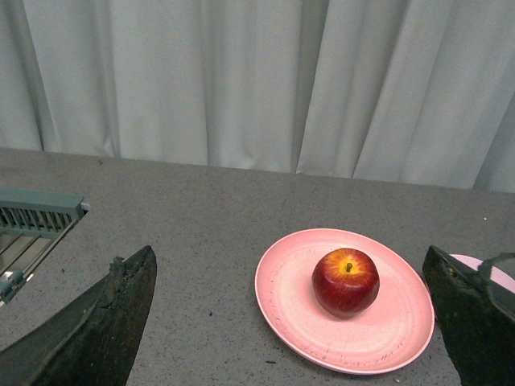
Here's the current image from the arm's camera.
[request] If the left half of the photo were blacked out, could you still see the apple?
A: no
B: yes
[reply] B
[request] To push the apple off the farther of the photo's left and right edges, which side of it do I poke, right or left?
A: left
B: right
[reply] B
